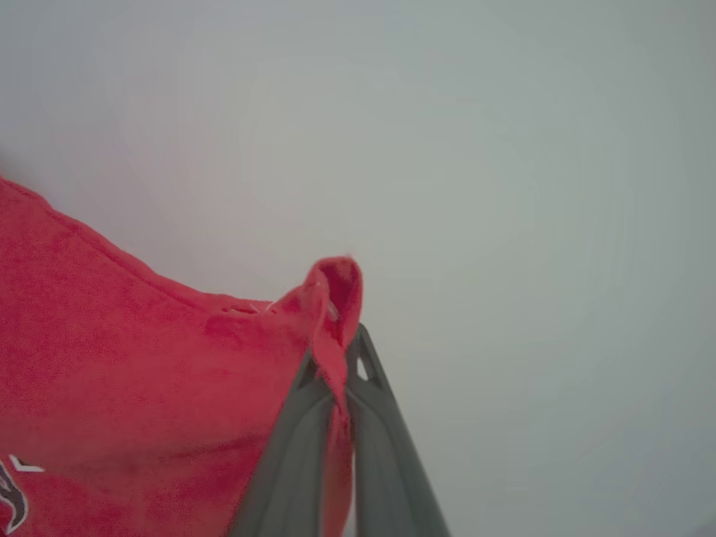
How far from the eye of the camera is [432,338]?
1.137 feet

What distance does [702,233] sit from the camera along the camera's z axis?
13.59 inches

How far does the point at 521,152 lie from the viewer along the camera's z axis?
1.146 feet

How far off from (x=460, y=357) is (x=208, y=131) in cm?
31.6

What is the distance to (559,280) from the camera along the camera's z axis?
0.35 metres

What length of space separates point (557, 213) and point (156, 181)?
14.98 inches

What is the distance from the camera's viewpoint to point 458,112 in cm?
34.5

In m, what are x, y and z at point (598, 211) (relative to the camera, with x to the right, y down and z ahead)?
(0.222, -0.052, 0.352)

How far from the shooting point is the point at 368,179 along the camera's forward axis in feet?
1.15

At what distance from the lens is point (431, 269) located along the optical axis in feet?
1.14

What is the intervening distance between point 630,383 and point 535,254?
0.15 metres

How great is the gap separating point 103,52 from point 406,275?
13.45 inches

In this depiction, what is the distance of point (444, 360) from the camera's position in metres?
0.35

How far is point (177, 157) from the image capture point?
341 mm

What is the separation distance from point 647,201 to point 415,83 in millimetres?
237

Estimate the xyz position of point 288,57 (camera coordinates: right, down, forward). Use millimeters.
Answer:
(-63, -192, 333)

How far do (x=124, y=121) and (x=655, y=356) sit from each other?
0.54 metres

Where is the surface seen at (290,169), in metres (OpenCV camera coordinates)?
(-0.063, -0.092, 0.347)
